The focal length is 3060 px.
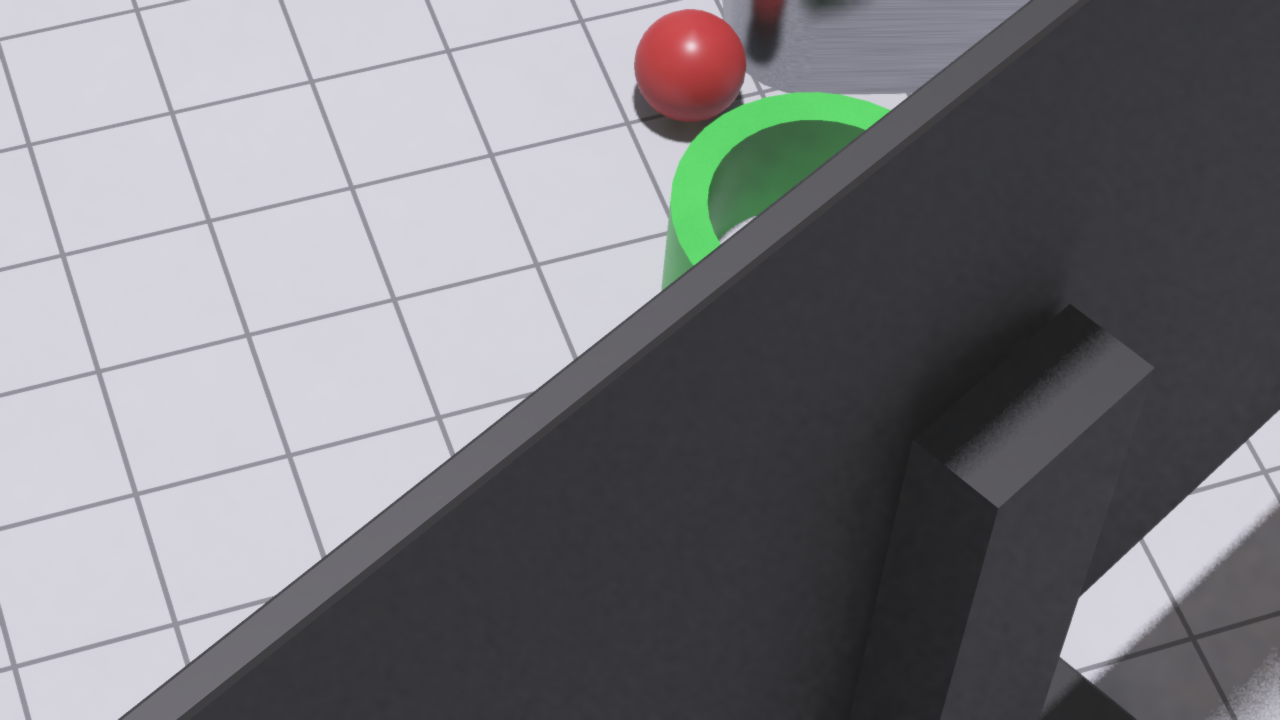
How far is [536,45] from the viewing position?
111.3 centimetres

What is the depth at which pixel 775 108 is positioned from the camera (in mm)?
1038

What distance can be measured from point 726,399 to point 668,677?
0.097 meters

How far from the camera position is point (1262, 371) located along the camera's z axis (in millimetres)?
887

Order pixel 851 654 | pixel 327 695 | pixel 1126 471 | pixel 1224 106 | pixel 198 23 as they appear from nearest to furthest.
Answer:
1. pixel 327 695
2. pixel 1224 106
3. pixel 851 654
4. pixel 1126 471
5. pixel 198 23

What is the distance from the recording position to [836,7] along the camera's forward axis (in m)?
1.069

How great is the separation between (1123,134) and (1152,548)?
14.22 inches

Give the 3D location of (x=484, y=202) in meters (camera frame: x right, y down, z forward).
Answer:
(-0.054, -0.055, 1.069)

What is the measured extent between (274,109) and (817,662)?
0.427 metres

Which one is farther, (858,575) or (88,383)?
(88,383)

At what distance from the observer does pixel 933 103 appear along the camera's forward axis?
577 mm

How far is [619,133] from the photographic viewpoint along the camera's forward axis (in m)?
1.091

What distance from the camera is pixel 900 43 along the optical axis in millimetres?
1087

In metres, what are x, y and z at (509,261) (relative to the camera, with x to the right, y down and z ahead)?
(-0.045, -0.034, 1.054)

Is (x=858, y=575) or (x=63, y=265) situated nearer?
(x=858, y=575)

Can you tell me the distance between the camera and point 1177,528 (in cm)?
100.5

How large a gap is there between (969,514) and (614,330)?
0.162 m
